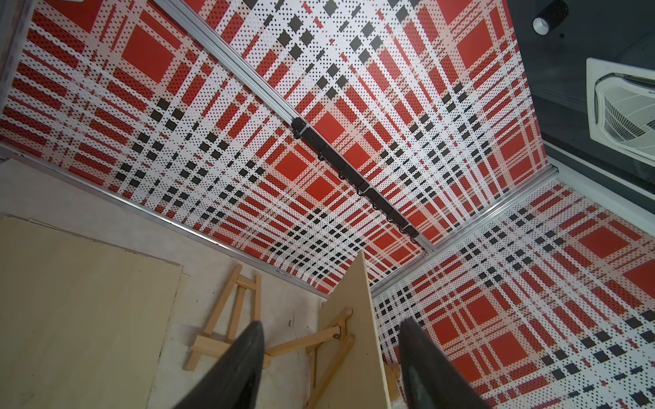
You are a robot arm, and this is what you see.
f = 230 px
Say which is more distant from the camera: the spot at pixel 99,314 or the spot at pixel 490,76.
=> That would be the spot at pixel 490,76.
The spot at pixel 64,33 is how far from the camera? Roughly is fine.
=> That's 41 centimetres.
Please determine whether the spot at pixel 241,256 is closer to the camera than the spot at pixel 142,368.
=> No
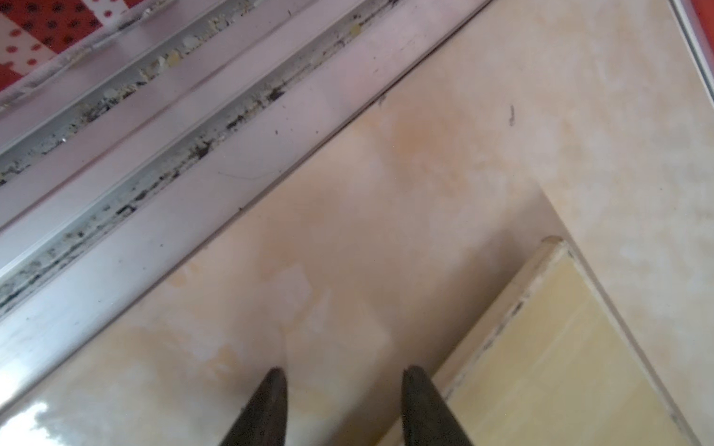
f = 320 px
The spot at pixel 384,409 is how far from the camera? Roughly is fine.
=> That's 11 centimetres.
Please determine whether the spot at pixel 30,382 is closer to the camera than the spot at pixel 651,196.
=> Yes
